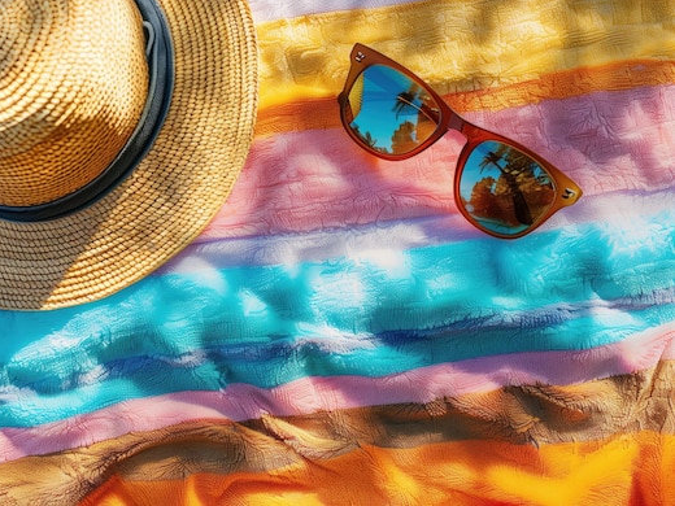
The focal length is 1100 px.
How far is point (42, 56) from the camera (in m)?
0.498
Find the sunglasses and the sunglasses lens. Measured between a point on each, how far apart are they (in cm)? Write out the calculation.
Sunglasses: pixel (482, 161), depth: about 59.3 cm
Sunglasses lens: pixel (391, 112), depth: about 60.5 cm
Gap in the image plane: about 5.5 cm
Depth gap = 60.5 - 59.3 = 1.2 cm
Straight-line distance = sqrt(gap in the image plane^2 + depth gap^2) = sqrt(5.5^2 + 1.2^2) = 5.6 cm
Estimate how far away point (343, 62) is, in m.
0.627
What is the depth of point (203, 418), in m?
0.629
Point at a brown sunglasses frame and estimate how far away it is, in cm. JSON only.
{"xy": [441, 129], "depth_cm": 59.6}
